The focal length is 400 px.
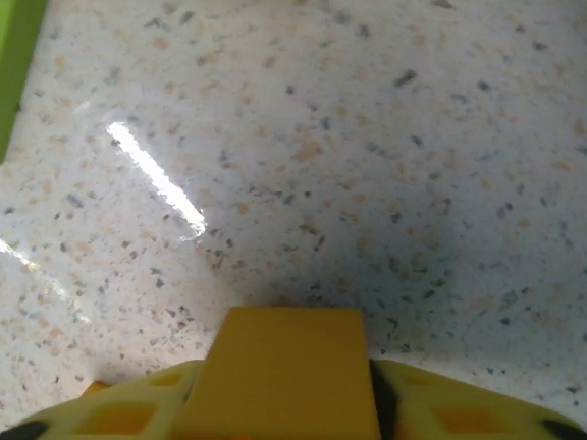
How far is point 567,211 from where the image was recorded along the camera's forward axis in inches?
3.33

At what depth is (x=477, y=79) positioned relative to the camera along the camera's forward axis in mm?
79

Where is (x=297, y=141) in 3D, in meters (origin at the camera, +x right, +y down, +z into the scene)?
(0.001, -0.017, 0.087)

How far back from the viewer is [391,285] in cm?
9.5

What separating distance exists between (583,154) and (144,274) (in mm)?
103

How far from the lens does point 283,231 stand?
9.4 centimetres

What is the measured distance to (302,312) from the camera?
9.3 cm

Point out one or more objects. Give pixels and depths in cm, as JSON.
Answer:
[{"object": "yellow-orange brick", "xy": [282, 370], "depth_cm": 7.4}]

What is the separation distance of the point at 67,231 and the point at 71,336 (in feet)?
0.108

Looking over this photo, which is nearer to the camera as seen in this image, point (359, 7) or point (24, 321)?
point (359, 7)

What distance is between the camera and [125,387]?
0.073 m

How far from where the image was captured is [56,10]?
0.084 metres

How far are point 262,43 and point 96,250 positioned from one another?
0.216ft

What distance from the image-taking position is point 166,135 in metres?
0.090

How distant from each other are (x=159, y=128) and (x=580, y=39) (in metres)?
0.085

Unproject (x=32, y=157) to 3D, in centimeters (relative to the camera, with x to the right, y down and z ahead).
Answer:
(-6.4, -1.5, 9.6)

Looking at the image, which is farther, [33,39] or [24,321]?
[24,321]
